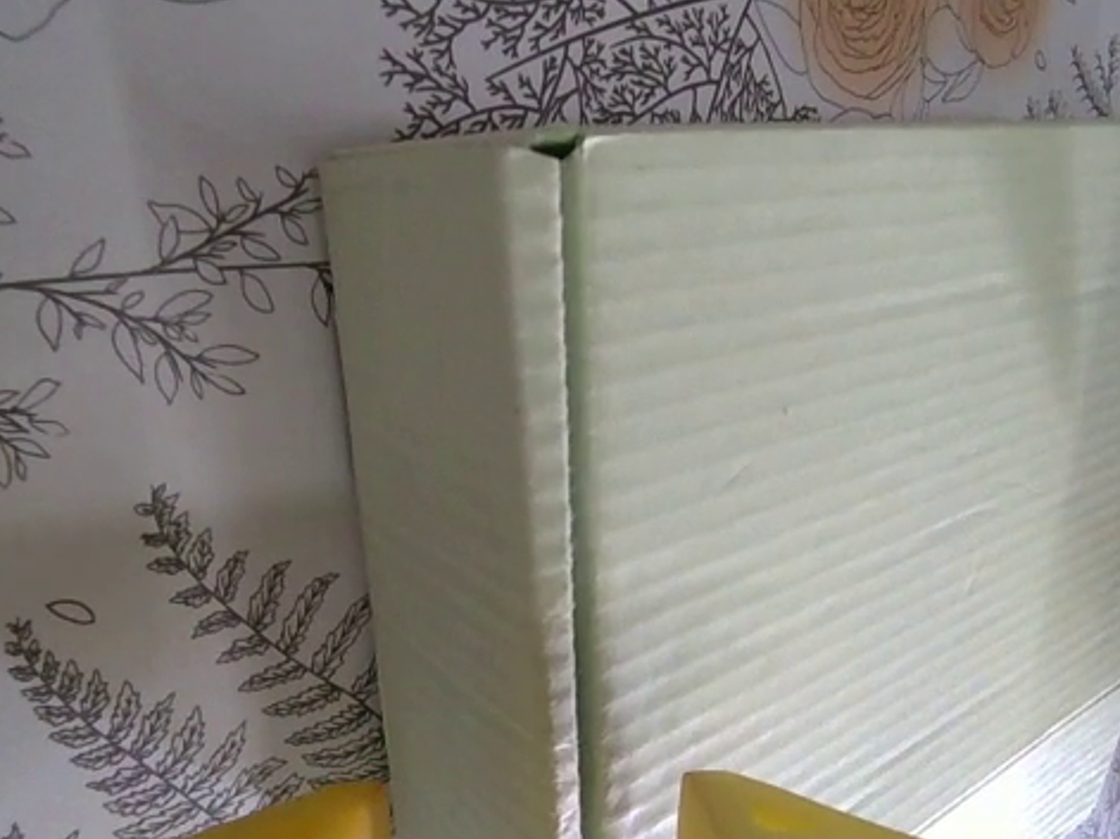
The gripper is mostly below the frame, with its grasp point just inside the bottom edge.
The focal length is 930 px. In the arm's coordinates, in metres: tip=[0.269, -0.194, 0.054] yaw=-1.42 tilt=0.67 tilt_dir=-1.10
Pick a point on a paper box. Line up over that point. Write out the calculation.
Paper box: pixel (778, 440)
Going straight down, the gripper lands at: (506, 799)
Gap right in the picture ≈ 0.032 m
Gap up in the picture ≈ 0.036 m
Picture right, in the arm's axes = (cos(yaw), sin(yaw)) = (cos(-1.42), sin(-1.42)) = (0.150, -0.989)
Picture up, in the arm's axes = (-sin(yaw), cos(yaw)) = (0.989, 0.150)
Move = gap right × picture right + gap up × picture up = 0.032 × (0.150, -0.989) + 0.036 × (0.989, 0.150) = (0.040, -0.026) m
Target = tip + move = (0.269, -0.194) + (0.040, -0.026) = (0.309, -0.220) m
Length of the move = √(0.040² + (-0.026)²) = 0.048 m
Lined up already (within 0.02 m)? 0.048 ≥ 0.02, so no
